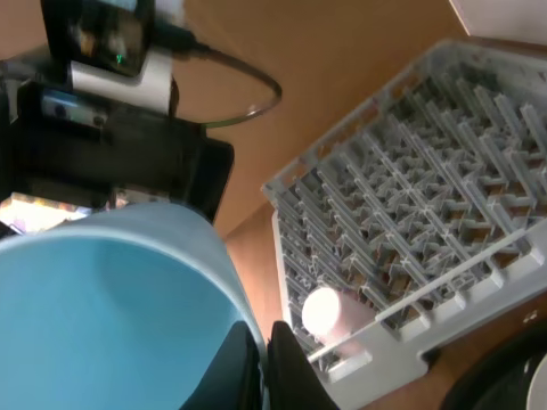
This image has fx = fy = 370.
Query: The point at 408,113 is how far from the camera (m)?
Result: The depth is 0.73 meters.
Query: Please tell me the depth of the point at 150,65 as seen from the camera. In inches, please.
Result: The point at 150,65 sits about 7 inches away.
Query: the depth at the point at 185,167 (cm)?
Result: Its depth is about 21 centimeters.
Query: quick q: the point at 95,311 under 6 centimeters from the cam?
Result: Nope
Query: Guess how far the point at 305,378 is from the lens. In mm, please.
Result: I'd estimate 64 millimeters.
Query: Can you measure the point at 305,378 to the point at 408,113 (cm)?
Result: 75 centimeters
